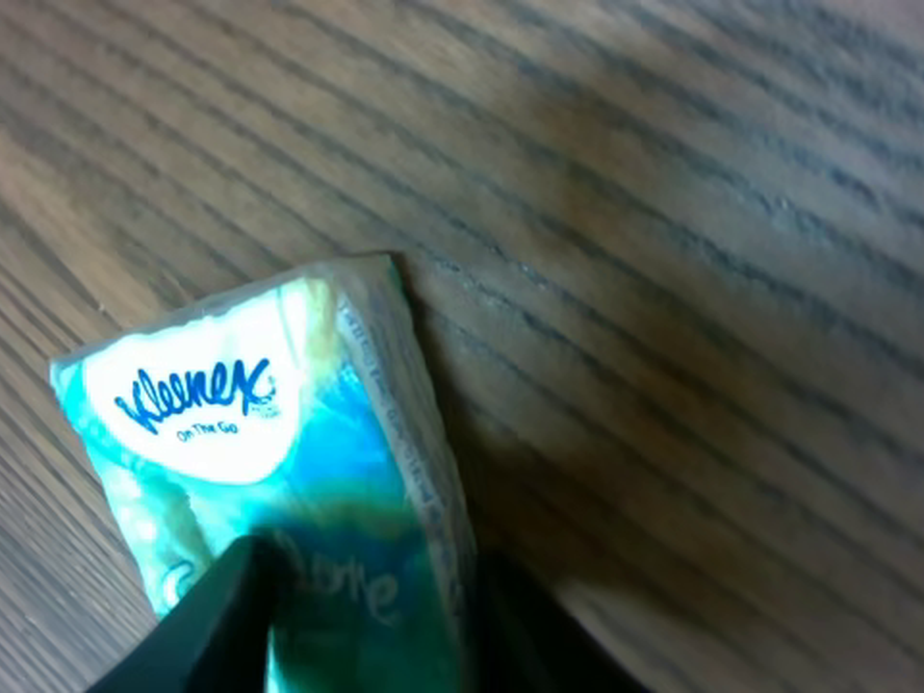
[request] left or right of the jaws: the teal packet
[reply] Left
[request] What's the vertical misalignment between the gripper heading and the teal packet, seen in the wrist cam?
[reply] Up 2.9 centimeters
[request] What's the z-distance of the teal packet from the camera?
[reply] 8.3 centimeters
